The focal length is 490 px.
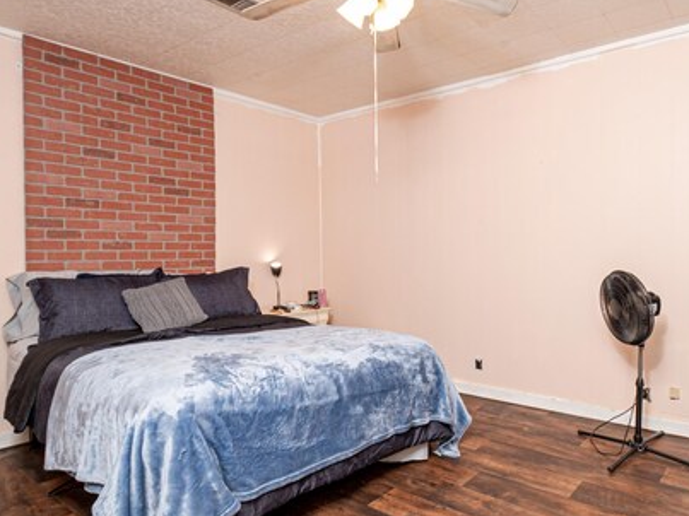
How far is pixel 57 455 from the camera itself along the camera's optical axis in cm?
230

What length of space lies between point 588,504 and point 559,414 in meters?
1.29

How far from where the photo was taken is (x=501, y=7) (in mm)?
2021

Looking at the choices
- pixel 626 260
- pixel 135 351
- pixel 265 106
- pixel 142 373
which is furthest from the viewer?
pixel 265 106

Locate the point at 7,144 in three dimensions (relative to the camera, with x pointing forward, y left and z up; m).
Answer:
(3.26, 1.99, 0.69)

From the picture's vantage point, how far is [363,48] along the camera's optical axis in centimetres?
326

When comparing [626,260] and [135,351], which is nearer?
[135,351]

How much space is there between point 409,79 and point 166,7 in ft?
5.84

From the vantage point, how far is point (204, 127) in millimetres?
4135

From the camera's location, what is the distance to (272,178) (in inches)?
182

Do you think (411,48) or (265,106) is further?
(265,106)

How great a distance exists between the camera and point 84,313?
3083mm

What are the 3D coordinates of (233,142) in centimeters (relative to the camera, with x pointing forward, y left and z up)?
(434, 91, 98)

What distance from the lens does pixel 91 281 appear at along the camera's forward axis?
3.25 metres

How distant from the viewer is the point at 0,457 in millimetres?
3082

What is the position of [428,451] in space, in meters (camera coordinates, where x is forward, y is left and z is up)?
(2.71, -0.48, -1.08)

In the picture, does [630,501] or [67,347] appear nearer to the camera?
[630,501]

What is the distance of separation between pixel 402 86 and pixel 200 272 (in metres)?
2.22

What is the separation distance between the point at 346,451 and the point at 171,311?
153 cm

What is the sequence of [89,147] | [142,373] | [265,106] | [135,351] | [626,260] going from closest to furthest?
[142,373] < [135,351] < [626,260] < [89,147] < [265,106]

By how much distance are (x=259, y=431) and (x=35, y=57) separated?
9.25ft

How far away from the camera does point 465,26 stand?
2.84m

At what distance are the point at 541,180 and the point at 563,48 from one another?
2.92 feet
